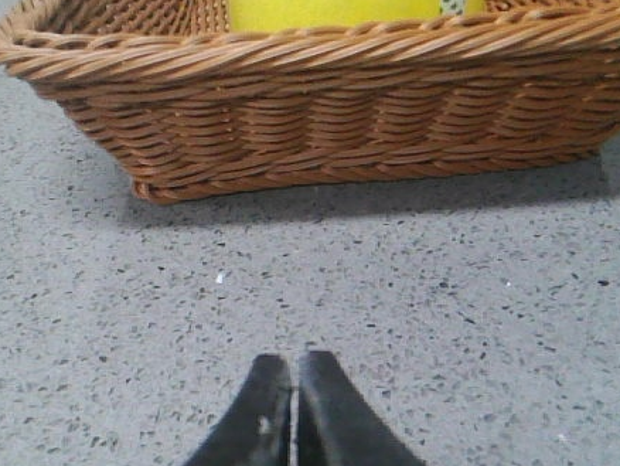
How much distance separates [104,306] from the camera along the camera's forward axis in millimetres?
214

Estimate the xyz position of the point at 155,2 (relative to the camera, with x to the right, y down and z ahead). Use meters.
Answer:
(-0.081, -0.121, 0.365)

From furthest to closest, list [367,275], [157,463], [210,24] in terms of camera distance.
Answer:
[210,24]
[367,275]
[157,463]

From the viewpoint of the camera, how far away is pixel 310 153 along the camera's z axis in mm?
242

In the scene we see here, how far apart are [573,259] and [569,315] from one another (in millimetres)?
26

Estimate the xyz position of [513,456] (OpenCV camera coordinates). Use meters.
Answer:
(0.046, 0.051, 0.162)

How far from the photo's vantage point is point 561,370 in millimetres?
182

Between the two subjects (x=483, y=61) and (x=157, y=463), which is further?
(x=483, y=61)

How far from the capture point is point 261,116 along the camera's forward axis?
22.2 centimetres

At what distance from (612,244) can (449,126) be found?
63mm

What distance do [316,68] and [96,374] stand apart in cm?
10.6

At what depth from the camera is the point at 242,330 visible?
20.1 cm

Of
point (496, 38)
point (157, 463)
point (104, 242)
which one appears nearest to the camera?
point (157, 463)

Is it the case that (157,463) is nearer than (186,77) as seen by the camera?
Yes

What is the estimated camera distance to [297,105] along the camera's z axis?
0.22 meters

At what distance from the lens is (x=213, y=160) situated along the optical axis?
9.47 inches

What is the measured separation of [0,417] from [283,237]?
0.338 feet

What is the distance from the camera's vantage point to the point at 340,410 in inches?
3.57

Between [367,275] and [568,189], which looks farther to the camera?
[568,189]

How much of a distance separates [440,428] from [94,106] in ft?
0.46

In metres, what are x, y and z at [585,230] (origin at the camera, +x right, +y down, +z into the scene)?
(0.089, -0.001, 0.231)

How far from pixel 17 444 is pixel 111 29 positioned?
0.19 meters

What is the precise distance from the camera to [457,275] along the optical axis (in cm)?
21.6
